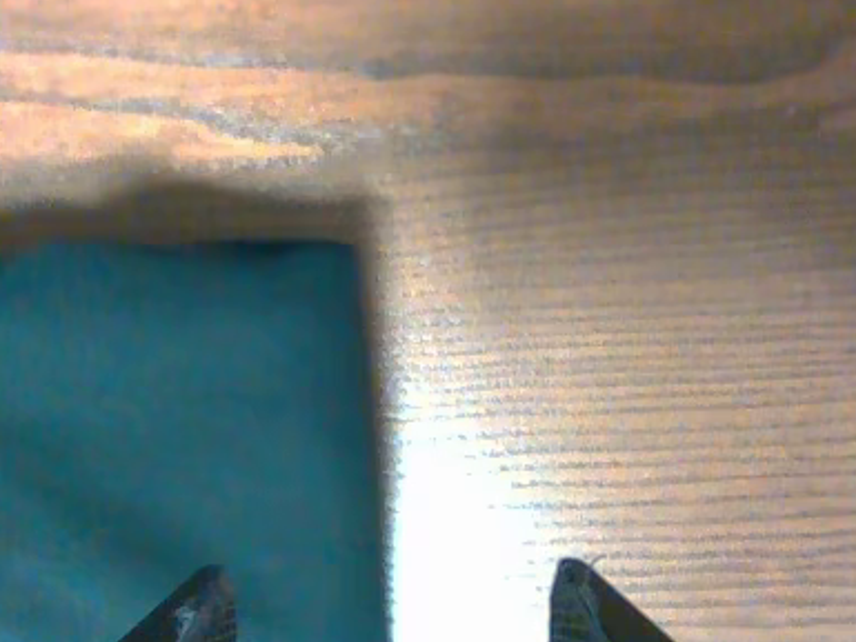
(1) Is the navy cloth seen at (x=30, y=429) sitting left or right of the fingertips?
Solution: Left.
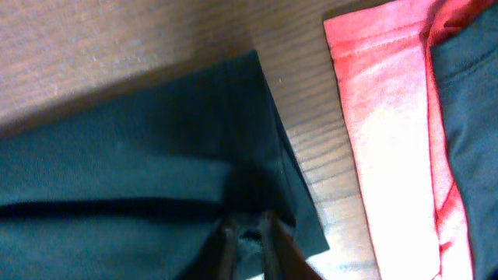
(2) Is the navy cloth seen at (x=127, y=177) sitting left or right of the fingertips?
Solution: Left.
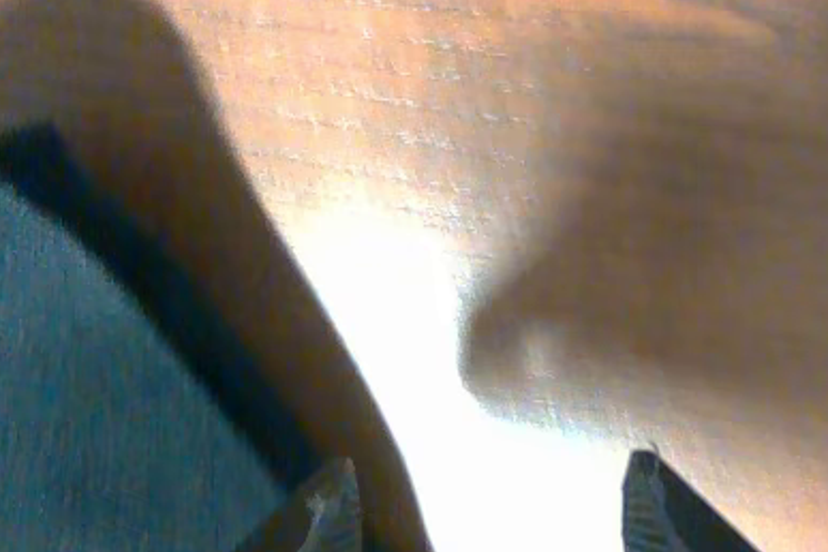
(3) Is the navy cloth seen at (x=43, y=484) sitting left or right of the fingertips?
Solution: Left.
